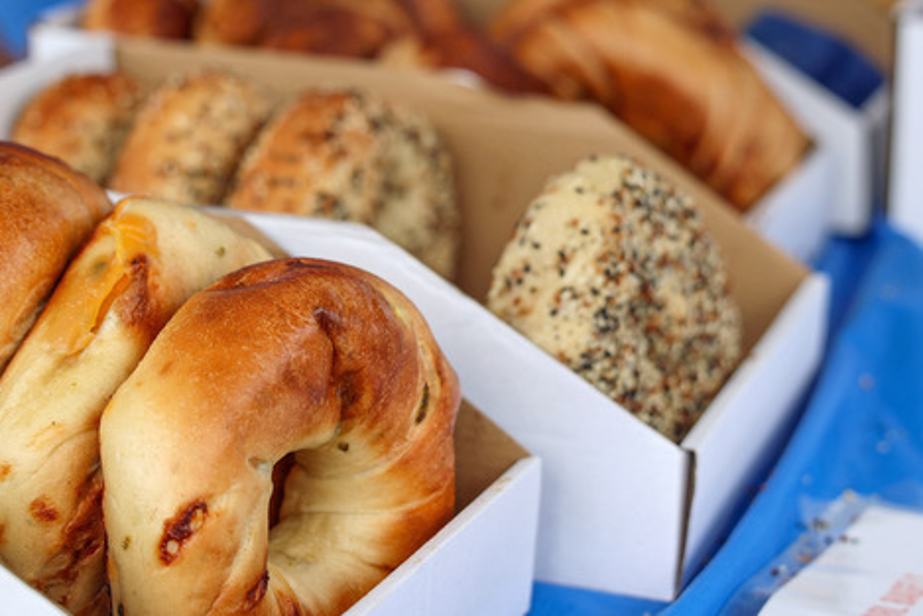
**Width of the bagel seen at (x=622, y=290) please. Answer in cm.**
9.5

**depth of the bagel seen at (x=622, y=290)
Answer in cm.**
63.9

